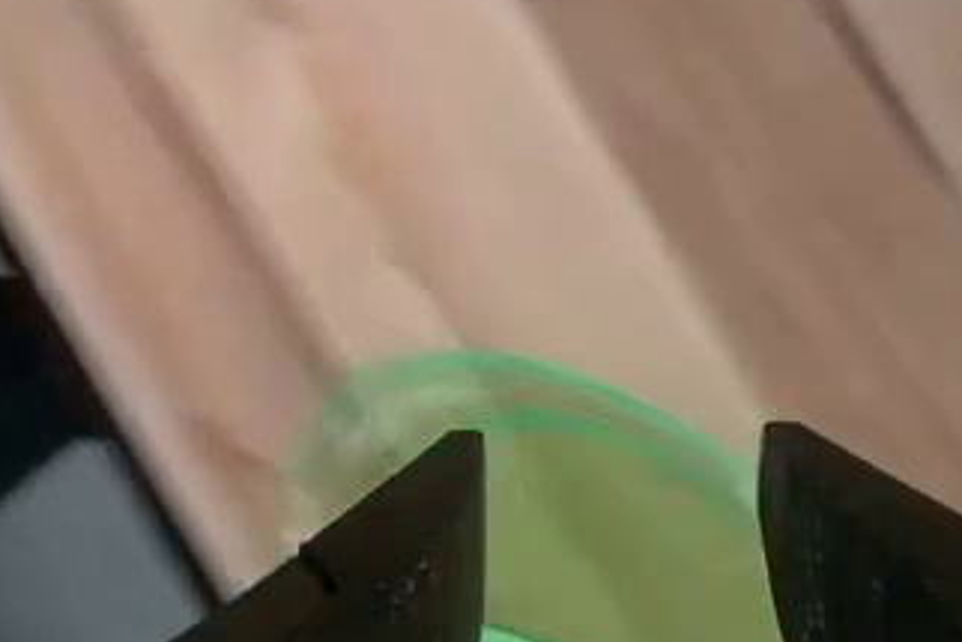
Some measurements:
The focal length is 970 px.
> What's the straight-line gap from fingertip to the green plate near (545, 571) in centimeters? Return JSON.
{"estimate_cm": 9.5}
